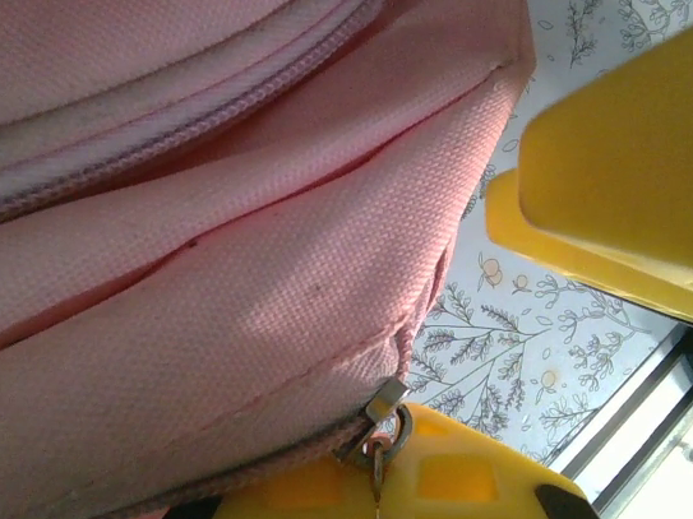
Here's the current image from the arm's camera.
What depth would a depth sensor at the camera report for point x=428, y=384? 233 millimeters.
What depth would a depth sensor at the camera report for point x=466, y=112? 66 millimeters.
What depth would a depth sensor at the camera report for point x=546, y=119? 62 millimeters.
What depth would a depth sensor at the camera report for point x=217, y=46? 64 millimeters.
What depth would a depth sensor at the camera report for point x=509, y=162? 250 millimeters.
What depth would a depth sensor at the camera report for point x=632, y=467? 280 millimeters.
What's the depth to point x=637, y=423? 282 millimeters.
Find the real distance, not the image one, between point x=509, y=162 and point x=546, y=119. 199 millimeters.
